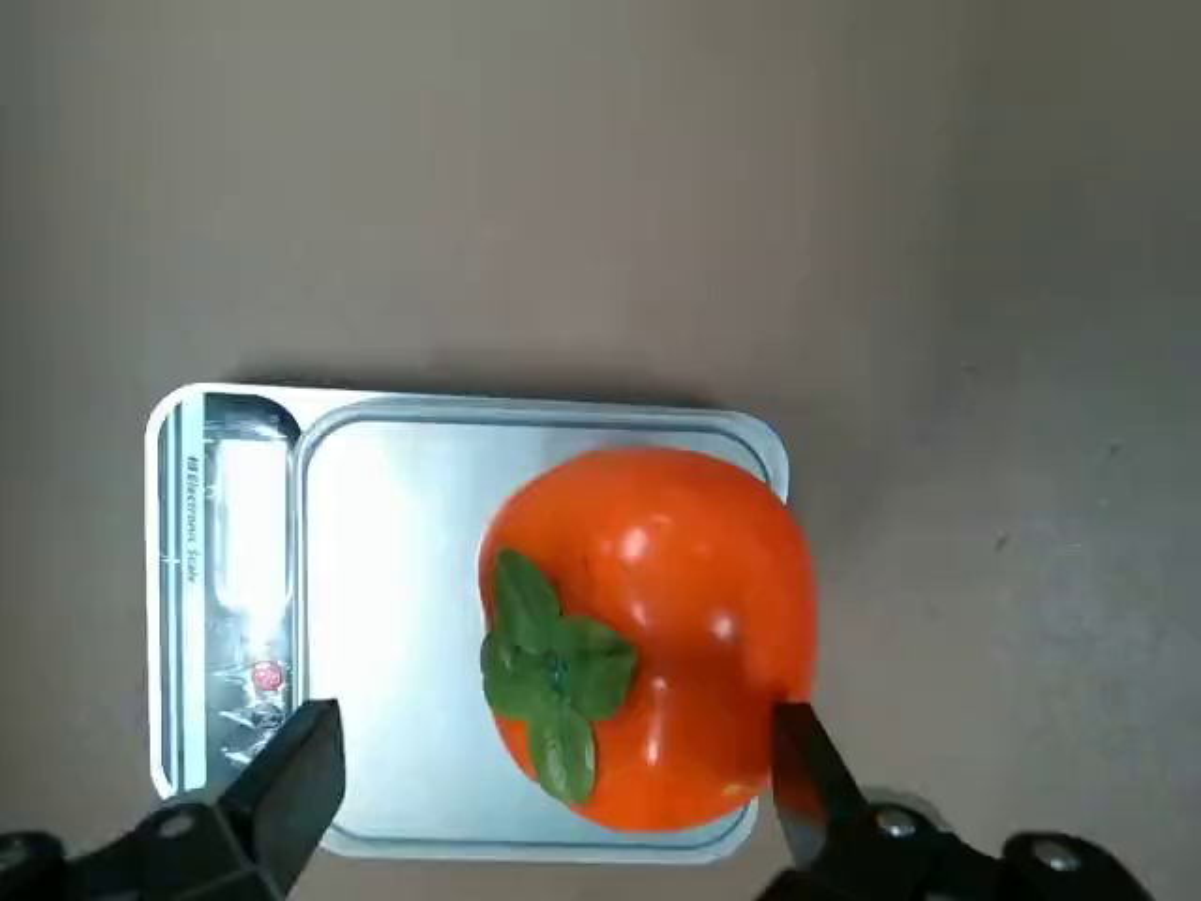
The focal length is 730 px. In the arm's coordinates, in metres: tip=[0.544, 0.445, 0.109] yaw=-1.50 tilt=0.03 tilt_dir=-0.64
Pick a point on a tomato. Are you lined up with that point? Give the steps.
Tomato: pixel (648, 629)
Spot straight below the gripper: (562, 708)
Gap right in the image ≈ 0.018 m
Gap up in the image ≈ 0.022 m
Image right, in the arm's axes = (cos(yaw), sin(yaw)) = (cos(-1.50), sin(-1.50)) = (0.071, -0.997)
Image up, in the arm's axes = (-sin(yaw), cos(yaw)) = (0.997, 0.071)
Move = gap right * image right + gap up * image up = 0.018 * (0.071, -0.997) + 0.022 * (0.997, 0.071) = (0.023, -0.016) m
New position = tip + move = (0.544, 0.445) + (0.023, -0.016) = (0.567, 0.429) m
Length of the move = sqrt(0.023^2 + (-0.016)^2) = 0.028 m
Lined up (within 0.02 m)? 0.028 >= 0.02, so no
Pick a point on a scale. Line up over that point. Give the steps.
Scale: pixel (378, 622)
Spot straight below the gripper: (562, 708)
Gap right in the image ≈ -0.059 m
Gap up in the image ≈ -0.004 m
Image right, in the arm's axes = (cos(yaw), sin(yaw)) = (cos(-1.50), sin(-1.50)) = (0.071, -0.997)
Image up, in the arm's axes = (-sin(yaw), cos(yaw)) = (0.997, 0.071)
Move = gap right * image right + gap up * image up = -0.059 * (0.071, -0.997) + (-0.004) * (0.997, 0.071) = (-0.008, 0.059) m
New position = tip + move = (0.544, 0.445) + (-0.008, 0.059) = (0.536, 0.504) m
Length of the move = sqrt((-0.008)^2 + 0.059^2) = 0.060 m
Lined up before moving (within 0.02 m)? 0.060 >= 0.02, so no
